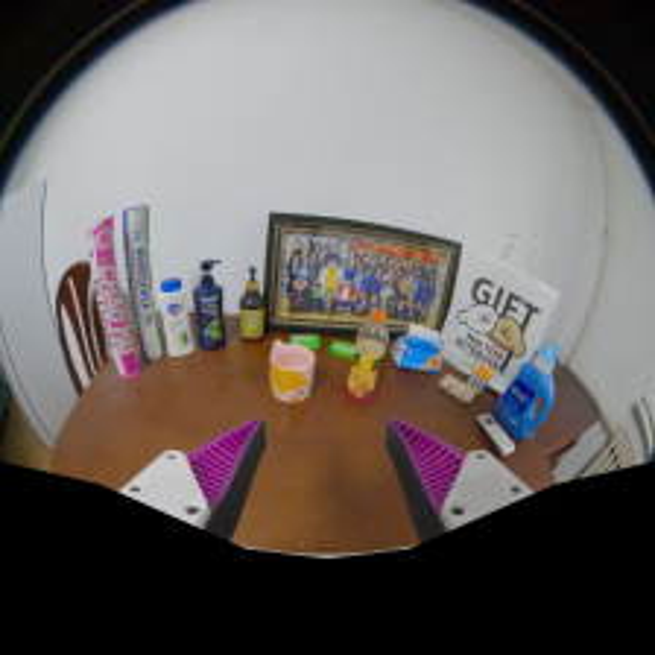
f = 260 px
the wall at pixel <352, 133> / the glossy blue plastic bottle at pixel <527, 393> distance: 87.9 cm
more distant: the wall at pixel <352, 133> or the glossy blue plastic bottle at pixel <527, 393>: The wall
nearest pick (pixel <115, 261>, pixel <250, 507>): Pixel <250, 507>
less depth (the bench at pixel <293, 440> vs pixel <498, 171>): The bench at pixel <293, 440>
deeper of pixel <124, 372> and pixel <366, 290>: Pixel <366, 290>
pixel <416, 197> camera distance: 73.2 cm
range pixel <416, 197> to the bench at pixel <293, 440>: 78.6 cm
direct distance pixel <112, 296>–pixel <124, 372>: 20.2 cm
